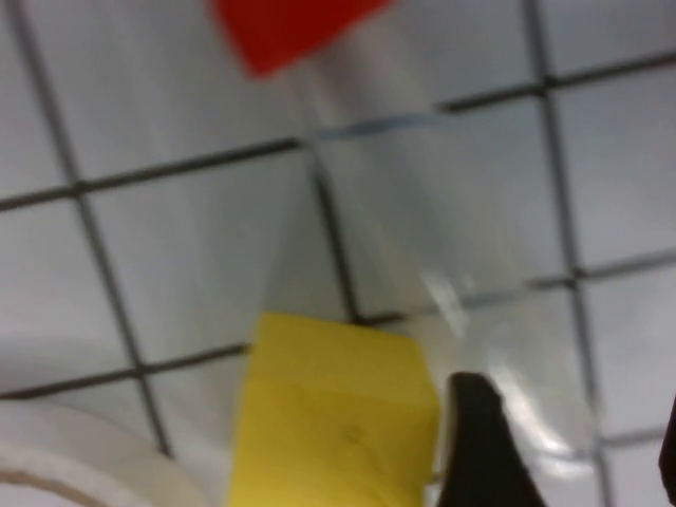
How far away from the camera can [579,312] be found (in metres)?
0.146

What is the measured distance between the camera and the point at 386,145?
136 millimetres

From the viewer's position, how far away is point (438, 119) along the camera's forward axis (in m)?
0.136

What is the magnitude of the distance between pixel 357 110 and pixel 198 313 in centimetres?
5.6

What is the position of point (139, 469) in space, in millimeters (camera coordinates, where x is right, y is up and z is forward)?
(-43, -45, 138)

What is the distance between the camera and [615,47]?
13.4cm

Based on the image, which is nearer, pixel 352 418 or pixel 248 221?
pixel 352 418

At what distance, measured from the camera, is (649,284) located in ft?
0.476

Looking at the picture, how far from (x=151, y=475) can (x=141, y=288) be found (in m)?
0.040

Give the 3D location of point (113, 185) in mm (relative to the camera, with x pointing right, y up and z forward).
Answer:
(-47, 15, 134)

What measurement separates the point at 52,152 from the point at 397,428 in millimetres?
88

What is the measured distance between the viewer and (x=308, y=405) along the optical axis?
11.0 centimetres

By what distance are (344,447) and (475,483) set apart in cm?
3.7

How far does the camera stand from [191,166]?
13.4 centimetres

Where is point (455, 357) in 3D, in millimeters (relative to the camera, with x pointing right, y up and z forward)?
(26, -22, 146)

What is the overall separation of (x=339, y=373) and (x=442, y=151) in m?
0.052

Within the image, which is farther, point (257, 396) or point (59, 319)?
point (59, 319)

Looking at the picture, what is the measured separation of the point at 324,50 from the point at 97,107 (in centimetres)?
4.7

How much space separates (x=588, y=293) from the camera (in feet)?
0.475

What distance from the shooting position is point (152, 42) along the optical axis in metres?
0.129

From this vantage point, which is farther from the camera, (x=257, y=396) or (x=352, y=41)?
(x=352, y=41)
